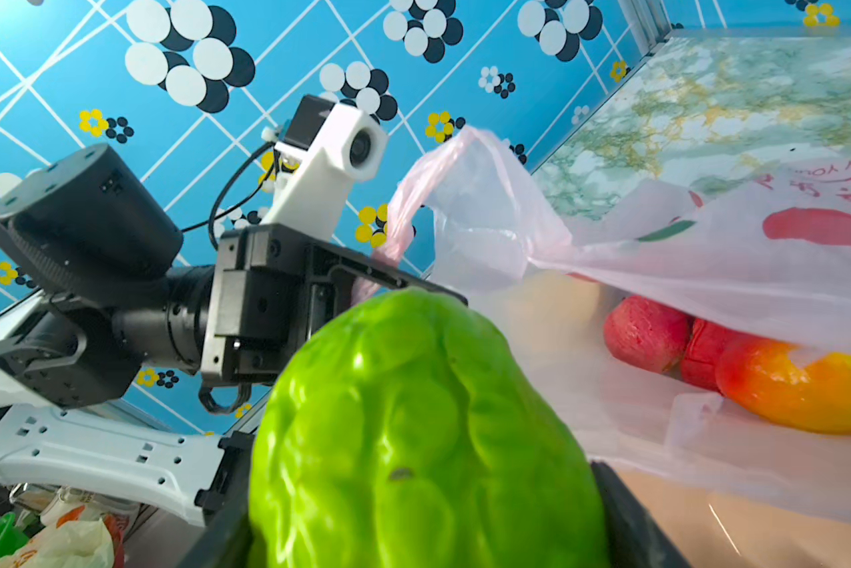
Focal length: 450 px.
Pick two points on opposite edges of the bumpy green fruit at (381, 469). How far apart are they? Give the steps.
True span ≈ 5.6 cm
Edges: (252, 469), (589, 469)
Span in pixels = 589 - 252 = 337 px
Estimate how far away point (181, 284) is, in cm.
22.8
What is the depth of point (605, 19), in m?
0.718
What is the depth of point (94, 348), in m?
0.244
